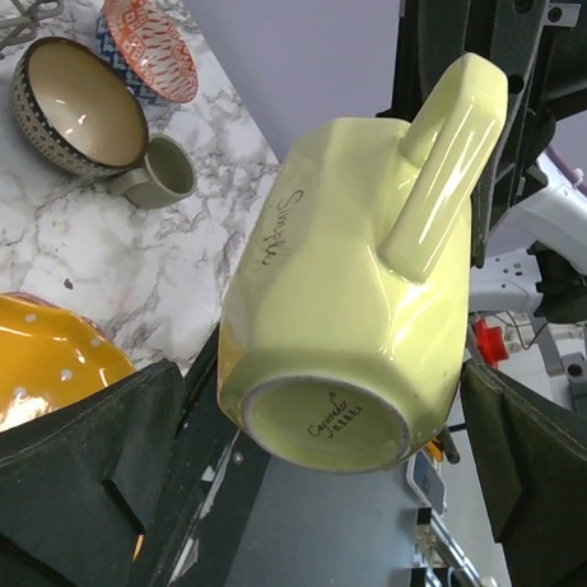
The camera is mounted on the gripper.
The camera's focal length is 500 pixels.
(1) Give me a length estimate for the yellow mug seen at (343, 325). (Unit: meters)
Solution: 0.122
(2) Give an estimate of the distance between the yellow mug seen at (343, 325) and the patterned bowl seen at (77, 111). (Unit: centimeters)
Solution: 45.0
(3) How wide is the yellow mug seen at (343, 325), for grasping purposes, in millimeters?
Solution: 67
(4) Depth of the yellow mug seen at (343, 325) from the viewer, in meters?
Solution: 0.120
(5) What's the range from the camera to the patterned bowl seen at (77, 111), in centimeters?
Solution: 45.0
